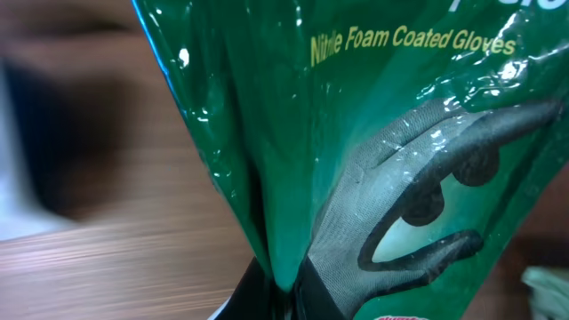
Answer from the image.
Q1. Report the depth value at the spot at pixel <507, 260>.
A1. About 21.8cm.

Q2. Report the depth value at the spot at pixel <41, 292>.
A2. About 18.8cm.

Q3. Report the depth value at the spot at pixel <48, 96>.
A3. About 21.5cm.

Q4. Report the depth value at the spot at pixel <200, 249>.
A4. About 20.2cm.

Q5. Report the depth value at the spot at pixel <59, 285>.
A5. About 19.0cm.

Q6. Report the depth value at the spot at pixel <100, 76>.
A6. About 22.2cm.

